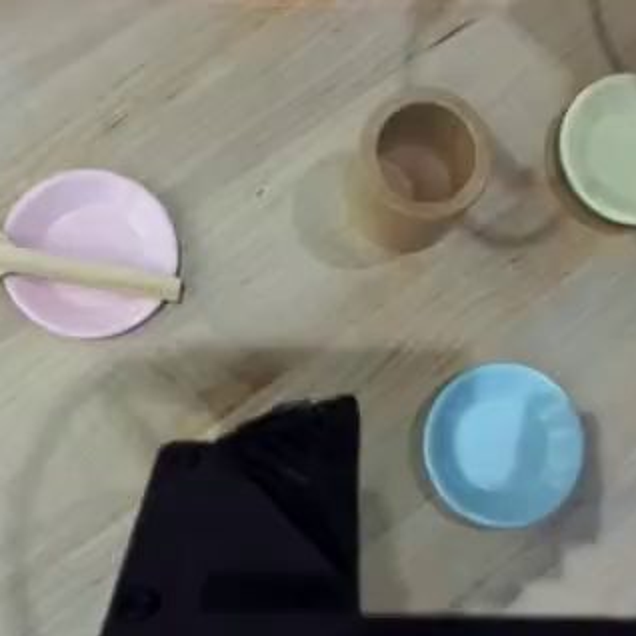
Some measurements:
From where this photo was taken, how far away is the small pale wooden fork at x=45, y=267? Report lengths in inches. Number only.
12.9

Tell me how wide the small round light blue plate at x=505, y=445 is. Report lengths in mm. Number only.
80

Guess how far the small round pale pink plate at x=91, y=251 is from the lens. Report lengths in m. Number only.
0.341

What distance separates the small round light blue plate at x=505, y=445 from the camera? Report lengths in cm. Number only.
35.8

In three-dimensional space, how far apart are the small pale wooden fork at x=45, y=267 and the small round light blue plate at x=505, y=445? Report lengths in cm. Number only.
23.0

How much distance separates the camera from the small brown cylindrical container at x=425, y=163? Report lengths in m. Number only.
0.359

